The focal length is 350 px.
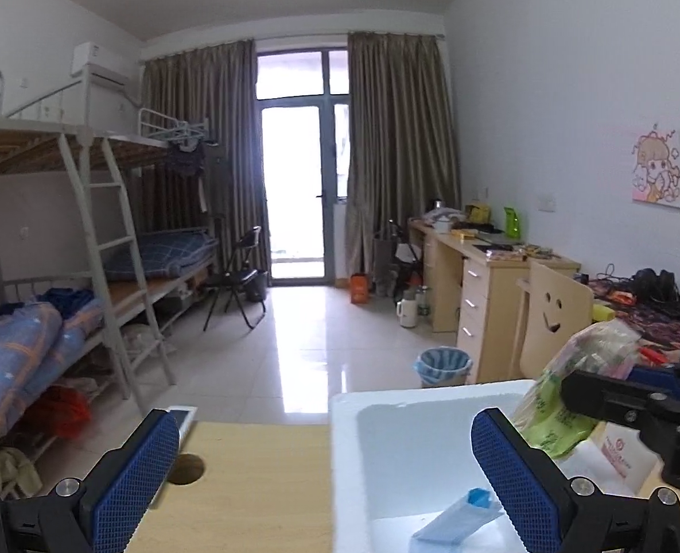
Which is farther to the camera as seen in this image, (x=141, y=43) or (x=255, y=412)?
(x=141, y=43)

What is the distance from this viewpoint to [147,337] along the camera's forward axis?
6.264ft

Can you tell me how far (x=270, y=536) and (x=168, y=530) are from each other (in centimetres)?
11.0

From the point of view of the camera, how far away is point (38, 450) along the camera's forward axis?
970mm

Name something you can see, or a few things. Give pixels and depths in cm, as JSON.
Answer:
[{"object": "packet", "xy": [562, 408], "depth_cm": 14.1}, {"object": "blue face mask", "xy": [447, 534], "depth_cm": 22.9}, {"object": "white foam box", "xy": [350, 482], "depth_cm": 16.7}]

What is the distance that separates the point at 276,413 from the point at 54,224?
7.571 ft

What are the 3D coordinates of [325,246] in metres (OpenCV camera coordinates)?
(-0.151, -0.317, 3.751)

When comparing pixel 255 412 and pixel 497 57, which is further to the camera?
pixel 497 57

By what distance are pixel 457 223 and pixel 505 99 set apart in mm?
1063

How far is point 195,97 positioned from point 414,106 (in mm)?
2256

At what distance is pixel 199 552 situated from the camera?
243 mm

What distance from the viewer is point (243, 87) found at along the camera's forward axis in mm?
3234

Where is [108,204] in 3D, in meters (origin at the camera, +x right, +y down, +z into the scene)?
(-2.232, -0.756, 2.856)

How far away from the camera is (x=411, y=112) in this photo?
3.267 m

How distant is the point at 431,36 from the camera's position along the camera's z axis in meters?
3.090

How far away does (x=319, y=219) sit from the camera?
3.722m

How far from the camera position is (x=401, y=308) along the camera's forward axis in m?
2.675

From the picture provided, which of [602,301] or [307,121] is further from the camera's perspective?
[307,121]
